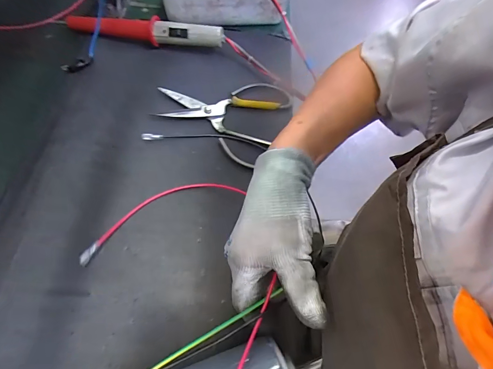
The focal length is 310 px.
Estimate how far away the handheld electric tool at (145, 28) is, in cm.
49.2
